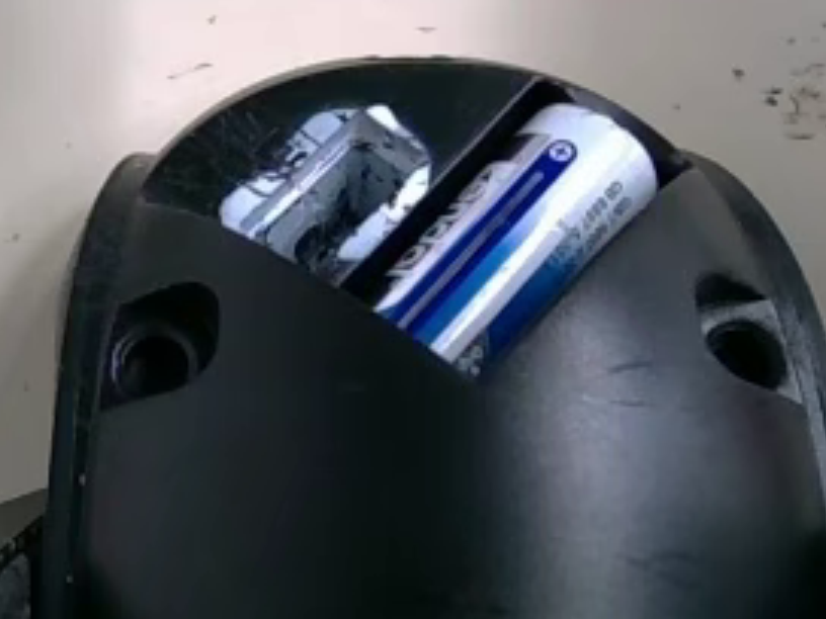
Q1. Determine the physical width of the white-and-blue battery. I need it in mm. Digits only.
A1. 11

Q2. How much distance separates the camera from the white-and-blue battery? I need it in mm. Digits only.
A2. 91

